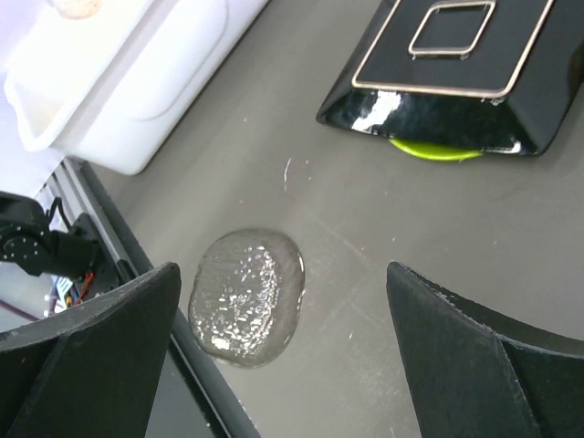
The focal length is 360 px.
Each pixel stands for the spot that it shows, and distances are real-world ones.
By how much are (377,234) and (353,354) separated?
10.6 cm

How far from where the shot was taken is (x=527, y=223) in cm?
26.5

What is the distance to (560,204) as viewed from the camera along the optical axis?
0.257 metres

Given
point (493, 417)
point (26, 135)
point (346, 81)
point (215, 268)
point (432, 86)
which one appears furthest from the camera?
point (26, 135)

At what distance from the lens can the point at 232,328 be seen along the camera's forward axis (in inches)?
14.66

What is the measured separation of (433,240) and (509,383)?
24.3cm

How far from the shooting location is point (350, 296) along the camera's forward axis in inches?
12.54

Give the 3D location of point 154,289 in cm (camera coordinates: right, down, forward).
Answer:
(-4.6, 2.3, 12.0)

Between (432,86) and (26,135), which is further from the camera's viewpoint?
(26,135)

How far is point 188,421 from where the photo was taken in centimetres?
36.0

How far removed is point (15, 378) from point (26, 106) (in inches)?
24.87

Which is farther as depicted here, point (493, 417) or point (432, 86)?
point (432, 86)

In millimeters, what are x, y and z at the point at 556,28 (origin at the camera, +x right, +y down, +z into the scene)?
(201, -147, 269)

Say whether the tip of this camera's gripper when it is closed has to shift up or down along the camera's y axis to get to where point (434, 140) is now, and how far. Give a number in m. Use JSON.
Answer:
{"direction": "up", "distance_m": 0.087}

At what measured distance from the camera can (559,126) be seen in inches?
9.97

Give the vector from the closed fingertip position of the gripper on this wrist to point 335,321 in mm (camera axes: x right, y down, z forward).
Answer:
(42, 68, 169)

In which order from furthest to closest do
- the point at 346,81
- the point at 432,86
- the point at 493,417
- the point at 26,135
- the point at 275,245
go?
the point at 26,135 > the point at 275,245 > the point at 346,81 > the point at 432,86 > the point at 493,417

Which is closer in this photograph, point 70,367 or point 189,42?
point 70,367

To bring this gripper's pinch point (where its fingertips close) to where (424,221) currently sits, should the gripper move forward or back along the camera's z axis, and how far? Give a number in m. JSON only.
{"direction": "forward", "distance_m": 0.157}

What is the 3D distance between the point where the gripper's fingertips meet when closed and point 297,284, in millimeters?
206

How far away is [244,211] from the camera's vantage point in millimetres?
420

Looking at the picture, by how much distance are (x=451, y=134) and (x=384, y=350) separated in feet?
0.597

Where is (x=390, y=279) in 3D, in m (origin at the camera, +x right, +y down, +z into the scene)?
(0.040, 0.023, 0.145)

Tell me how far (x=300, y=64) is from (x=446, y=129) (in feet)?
0.779

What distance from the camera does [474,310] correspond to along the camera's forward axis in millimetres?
94

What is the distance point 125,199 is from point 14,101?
0.747ft

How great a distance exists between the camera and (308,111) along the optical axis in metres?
0.417
